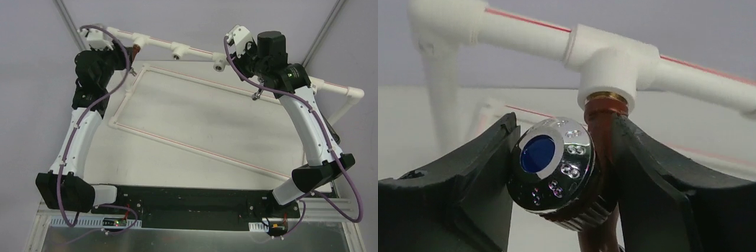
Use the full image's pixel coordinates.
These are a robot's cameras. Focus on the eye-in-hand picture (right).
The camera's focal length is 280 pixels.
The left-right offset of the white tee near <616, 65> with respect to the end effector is 3 cm right.
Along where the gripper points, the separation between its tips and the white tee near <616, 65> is 4 cm.
